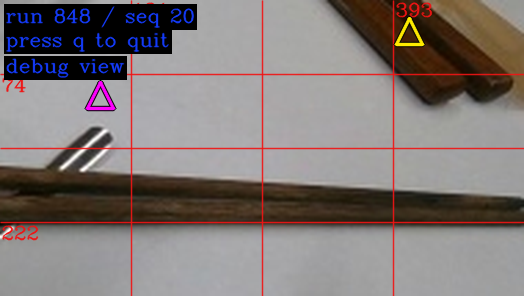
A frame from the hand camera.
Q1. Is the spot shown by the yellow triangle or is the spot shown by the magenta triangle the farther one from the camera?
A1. the spot shown by the yellow triangle

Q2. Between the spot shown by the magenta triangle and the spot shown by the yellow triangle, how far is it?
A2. about 13.3 cm

